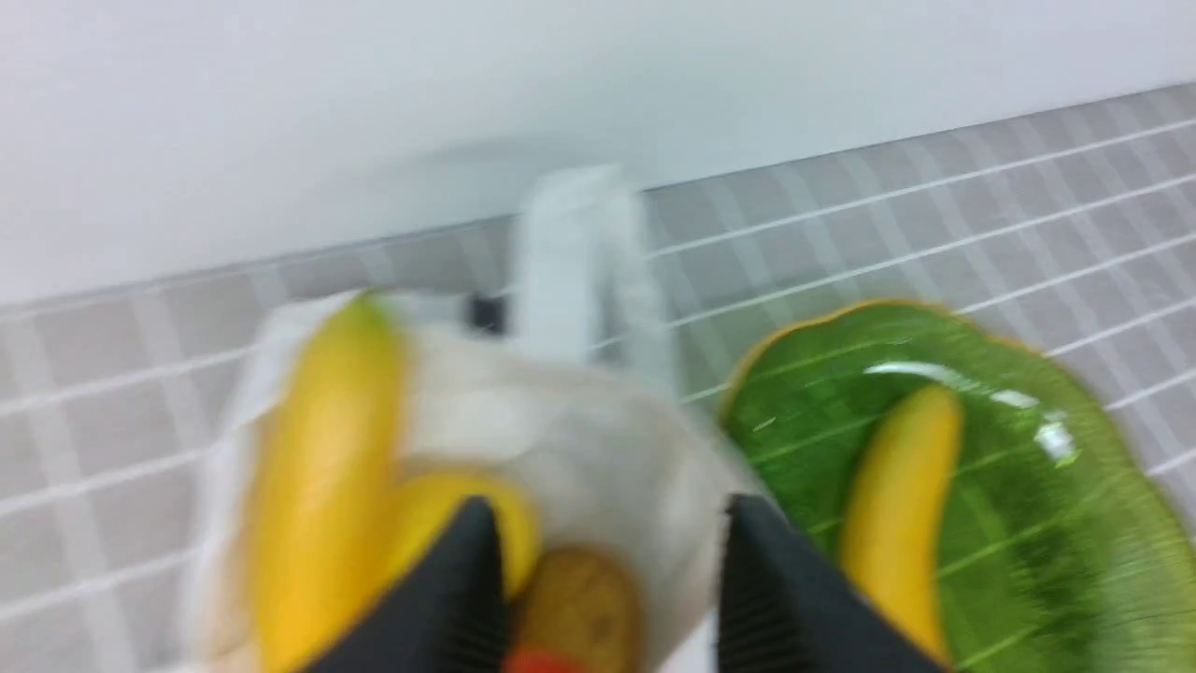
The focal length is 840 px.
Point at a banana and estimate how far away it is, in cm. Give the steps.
Pixel: (903, 478)
Opposite edges: (844, 520), (941, 525)
Apparent span = √((941 − 844)² + (525 − 520)²) = 97 px
Actual span ≈ 4.5 cm
Depth = focal length × actual span / apparent span = 840 × 4.5 / 97 = 39.0 cm
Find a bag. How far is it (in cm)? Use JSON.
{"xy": [629, 473], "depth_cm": 30.6}
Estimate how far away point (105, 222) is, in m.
0.327
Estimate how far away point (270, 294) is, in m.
0.379
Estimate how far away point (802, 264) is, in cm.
48.1
